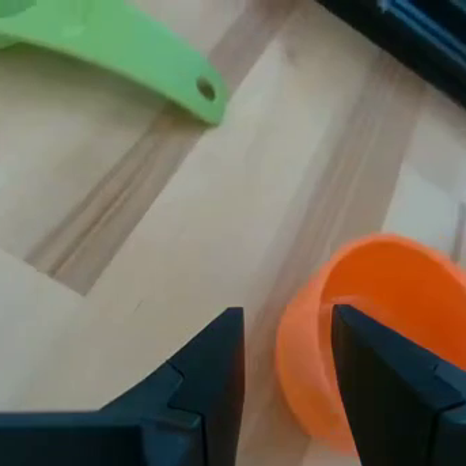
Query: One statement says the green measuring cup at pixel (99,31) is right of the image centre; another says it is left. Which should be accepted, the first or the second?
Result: The second
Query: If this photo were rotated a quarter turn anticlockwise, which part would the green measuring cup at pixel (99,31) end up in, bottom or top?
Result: Bottom
